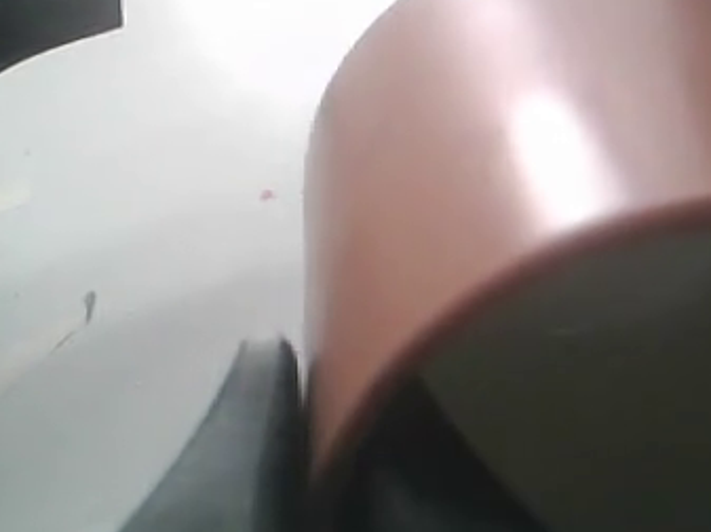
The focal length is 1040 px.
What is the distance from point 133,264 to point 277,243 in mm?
75

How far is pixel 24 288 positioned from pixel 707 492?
0.43 meters

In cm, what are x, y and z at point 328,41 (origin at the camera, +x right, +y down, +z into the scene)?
(-1.6, -13.0, 59.4)

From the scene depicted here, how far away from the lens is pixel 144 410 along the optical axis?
1.502 ft

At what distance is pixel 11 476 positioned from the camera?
453mm

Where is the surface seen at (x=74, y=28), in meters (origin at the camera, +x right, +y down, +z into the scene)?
(-0.119, -0.100, 0.428)

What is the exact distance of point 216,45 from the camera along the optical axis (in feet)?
2.03

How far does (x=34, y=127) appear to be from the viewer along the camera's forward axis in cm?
61.3

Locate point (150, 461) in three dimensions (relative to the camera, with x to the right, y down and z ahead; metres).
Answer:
(-0.085, 0.080, 0.440)

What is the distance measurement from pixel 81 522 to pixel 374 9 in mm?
330

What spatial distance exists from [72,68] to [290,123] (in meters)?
0.18

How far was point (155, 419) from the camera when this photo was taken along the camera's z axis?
17.84 inches

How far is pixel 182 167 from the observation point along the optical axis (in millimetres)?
554

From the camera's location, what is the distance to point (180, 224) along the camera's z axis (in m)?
0.53

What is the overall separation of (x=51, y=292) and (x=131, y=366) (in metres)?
0.07

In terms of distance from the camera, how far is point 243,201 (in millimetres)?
526

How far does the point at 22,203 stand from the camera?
1.866 ft
